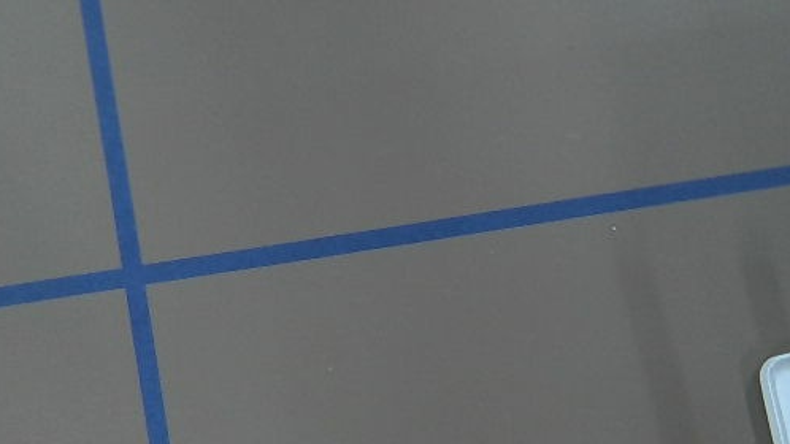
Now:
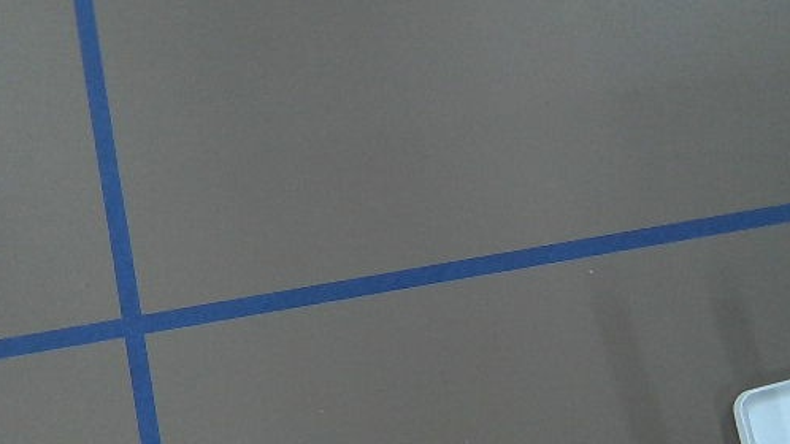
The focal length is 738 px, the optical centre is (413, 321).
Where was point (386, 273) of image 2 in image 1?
[399, 226]
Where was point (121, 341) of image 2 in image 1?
[121, 292]
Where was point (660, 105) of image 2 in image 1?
[692, 53]
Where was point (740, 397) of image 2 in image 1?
[766, 363]
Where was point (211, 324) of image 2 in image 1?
[215, 276]
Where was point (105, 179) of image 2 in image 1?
[105, 122]
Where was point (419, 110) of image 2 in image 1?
[437, 53]
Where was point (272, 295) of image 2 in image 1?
[279, 247]
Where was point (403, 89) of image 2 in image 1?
[420, 31]
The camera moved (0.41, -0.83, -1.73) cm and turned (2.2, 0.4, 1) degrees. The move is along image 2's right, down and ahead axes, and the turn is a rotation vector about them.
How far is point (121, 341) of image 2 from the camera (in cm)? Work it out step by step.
Same point in image 1: (121, 292)
Lens distortion: small
With the camera's turn undone = (121, 292) rotated by (-2.2, -0.4, -1) degrees = (115, 325)
Disparity in y = 325 - 341 = -16 px
Pixels from centre = 325 - 321 = 4 px
Depth = (focal length · move down - pixels from centre · move ahead) / disparity = (738 · (-0.83) - 4 · (-1.73)) / (-16) = (-612.54 - (-6.92)) / (-16) = -605.62 / (-16) = 37.9 cm
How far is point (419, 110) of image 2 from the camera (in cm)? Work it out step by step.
Same point in image 1: (437, 53)
Lens distortion: small
With the camera's turn undone = (437, 53) rotated by (-2.2, -0.4, -1) degrees = (427, 84)
Disparity in y = 84 - 110 = -26 px
Pixels from centre = 84 - 321 = -237 px
Depth = (focal length · move down - pixels from centre · move ahead) / disparity = (738 · (-0.83) - (-237) · (-1.73)) / (-26) = (-612.54 - 410.01) / (-26) = -1022.55 / (-26) = 39.3 cm
